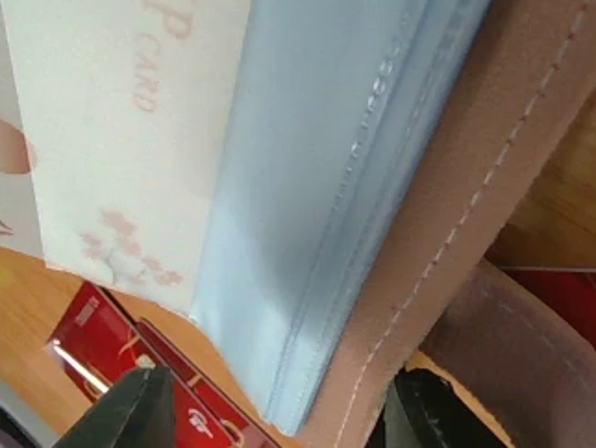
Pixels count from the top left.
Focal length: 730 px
In this image, the depth of the spot at pixel (50,161) is roughly 11.0 centimetres.
The camera sees the spot at pixel (224,197) at a depth of 9.9 centimetres.
In this photo, of the spot at pixel (402,404) and the spot at pixel (211,415), the more distant one is the spot at pixel (211,415).
Between the spot at pixel (556,76) and the spot at pixel (252,378), the one lying at greater depth is the spot at pixel (252,378).
The spot at pixel (87,239) is at a depth of 12.3 centimetres.
The distance of the spot at pixel (50,161) from the spot at pixel (556,76) is about 7.8 centimetres.
